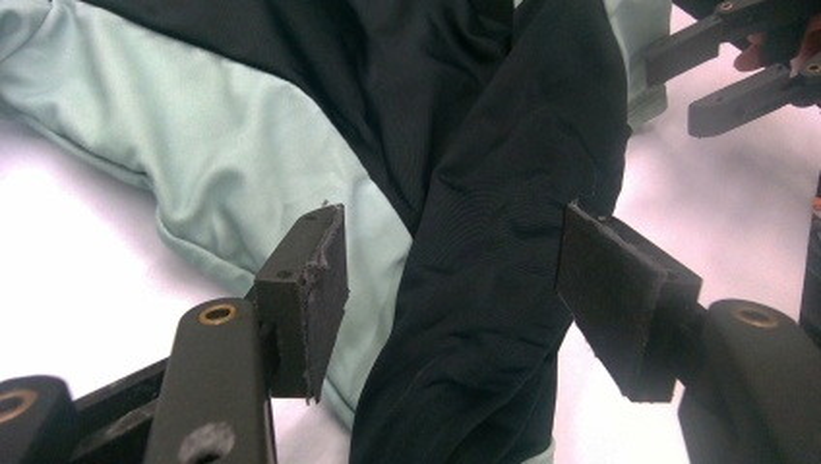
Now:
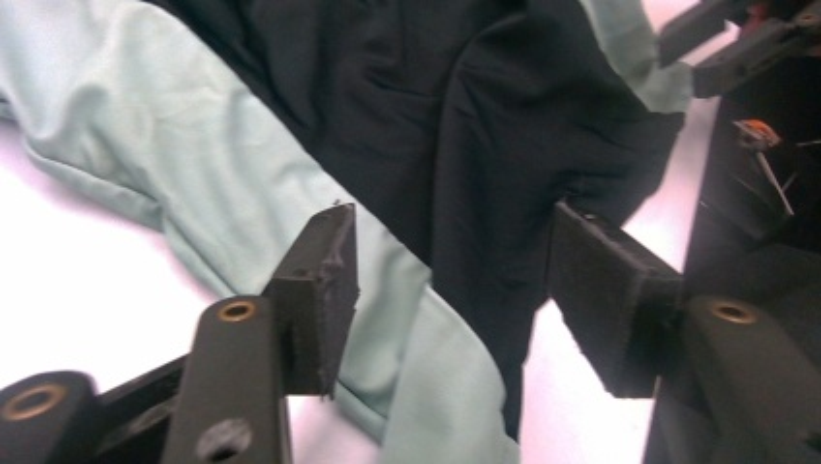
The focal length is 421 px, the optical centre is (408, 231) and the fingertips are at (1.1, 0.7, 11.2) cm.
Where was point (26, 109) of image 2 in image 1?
[166, 188]
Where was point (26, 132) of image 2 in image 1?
[162, 209]
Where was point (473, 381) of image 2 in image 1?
out of view
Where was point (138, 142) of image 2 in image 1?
[268, 230]
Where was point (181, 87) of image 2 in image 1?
[308, 172]
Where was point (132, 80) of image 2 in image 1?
[267, 164]
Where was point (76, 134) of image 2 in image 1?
[207, 214]
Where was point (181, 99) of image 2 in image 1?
[307, 184]
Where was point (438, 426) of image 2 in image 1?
out of view
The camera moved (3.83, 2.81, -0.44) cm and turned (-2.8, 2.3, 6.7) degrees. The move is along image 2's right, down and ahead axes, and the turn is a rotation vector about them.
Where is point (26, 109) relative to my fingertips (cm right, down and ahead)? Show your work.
In image 1: (166, 188)
Lens distortion: small
With the camera's turn undone = (166, 188) rotated by (2.8, -2.3, -6.7) degrees = (137, 196)
Shift in x = 137 - 26 = 111 px
Pixels from centre = 137 - 408 = -271 px
Depth = (focal length * move right - pixels from centre * move ahead) / shift = (421 * 3.83 - (-271) * (-0.44)) / 111 = (1612.43 - 119.24) / 111 = 1493.19 / 111 = 13.5 cm
Right of the camera = (x - centre x) * depth / focal length = (26 - 408) * 13.5 / 421 = -12.2 cm
Down from the camera = (y - centre y) * depth / focal length = (109 - 231) * 13.5 / 421 = -3.9 cm
From the fingertips = (right, down, depth) - fingertips = (-12.2, -3.9, 13.5) - (1.1, 0.7, 11.2) = (-13.3, -4.6, 2.3) cm
Between the fingers? no
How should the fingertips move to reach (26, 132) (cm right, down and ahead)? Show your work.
In image 1: (162, 209)
Lens distortion: small
With the camera's turn undone = (162, 209) rotated by (2.8, -2.3, -6.7) degrees = (136, 218)
Shift in x = 136 - 26 = 110 px
Pixels from centre = 136 - 408 = -272 px
Depth = (focal length * move right - pixels from centre * move ahead) / shift = (421 * 3.83 - (-272) * (-0.44)) / 110 = (1612.43 - 119.68) / 110 = 1492.75 / 110 = 13.6 cm
Right of the camera: about -12.5 cm
Down from the camera: about -3.2 cm
From the fingertips = (right, down, depth) - fingertips = (-12.5, -3.2, 13.6) - (1.1, 0.7, 11.2) = (-13.6, -3.9, 2.4) cm
Between the fingers? no
